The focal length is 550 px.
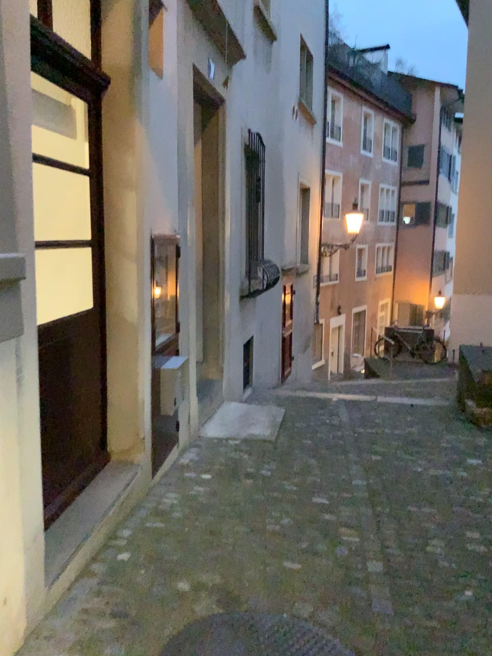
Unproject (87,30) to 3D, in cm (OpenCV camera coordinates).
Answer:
(-83, -153, 289)

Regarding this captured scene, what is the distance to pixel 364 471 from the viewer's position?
3.79 meters

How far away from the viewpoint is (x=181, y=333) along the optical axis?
3.87 metres

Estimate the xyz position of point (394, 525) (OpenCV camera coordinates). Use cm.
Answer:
(81, 110, 295)

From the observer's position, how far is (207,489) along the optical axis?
3.37 m

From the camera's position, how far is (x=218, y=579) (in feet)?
7.68

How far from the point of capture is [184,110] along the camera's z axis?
389cm

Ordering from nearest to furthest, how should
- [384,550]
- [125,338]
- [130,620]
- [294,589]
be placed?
[130,620] → [294,589] → [384,550] → [125,338]

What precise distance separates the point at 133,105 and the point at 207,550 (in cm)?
226

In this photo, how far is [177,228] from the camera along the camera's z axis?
373 centimetres

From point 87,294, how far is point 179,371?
0.95 metres

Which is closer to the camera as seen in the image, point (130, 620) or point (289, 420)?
point (130, 620)

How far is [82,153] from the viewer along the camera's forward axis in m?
3.10

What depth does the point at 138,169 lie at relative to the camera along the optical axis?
293cm

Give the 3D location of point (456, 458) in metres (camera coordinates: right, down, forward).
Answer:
(1.59, 1.04, 4.13)

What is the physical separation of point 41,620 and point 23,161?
162cm

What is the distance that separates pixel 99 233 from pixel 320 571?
6.61ft

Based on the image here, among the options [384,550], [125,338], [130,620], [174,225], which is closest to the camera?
[130,620]

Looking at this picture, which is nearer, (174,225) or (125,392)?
(125,392)

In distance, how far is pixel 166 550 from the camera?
100 inches

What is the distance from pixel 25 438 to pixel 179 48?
2954mm

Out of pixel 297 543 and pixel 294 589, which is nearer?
pixel 294 589

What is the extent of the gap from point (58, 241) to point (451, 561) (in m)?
2.65
